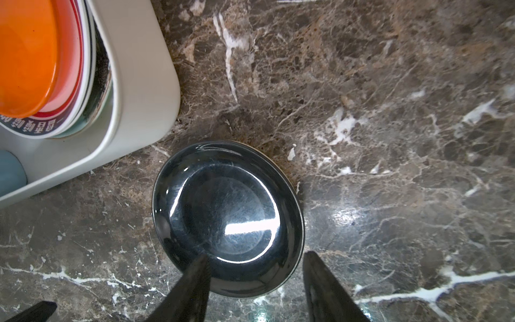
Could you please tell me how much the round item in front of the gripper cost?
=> I'm sorry, but its price can't be determined from the photo.
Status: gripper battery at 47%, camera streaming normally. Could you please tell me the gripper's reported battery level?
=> The gripper's battery is reported at 47%.
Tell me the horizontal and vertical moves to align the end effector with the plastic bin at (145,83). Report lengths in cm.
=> 7.3 centimeters to the left; 7.6 centimeters up
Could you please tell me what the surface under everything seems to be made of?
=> It seems to be made of polished marble or a similar veined stone.
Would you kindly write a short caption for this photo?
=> A shiny black plate rests on a brown veined surface beside a white bin of colourful dishes.
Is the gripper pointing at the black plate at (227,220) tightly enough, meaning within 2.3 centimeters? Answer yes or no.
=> no
